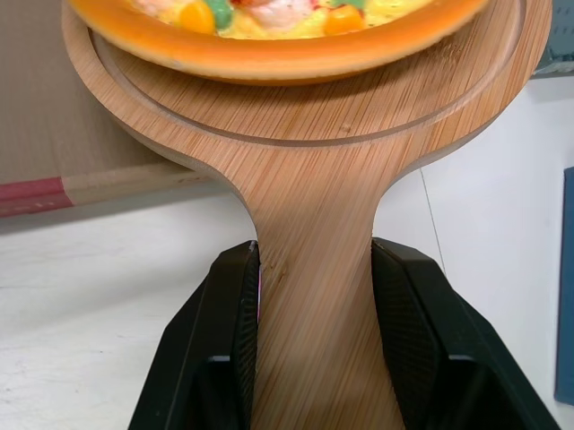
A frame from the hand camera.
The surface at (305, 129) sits 0.108 metres from the camera.
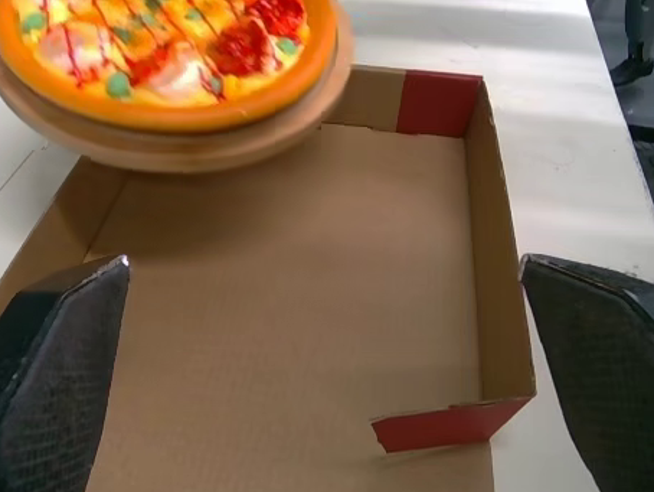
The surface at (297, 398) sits 0.257 metres from the camera.
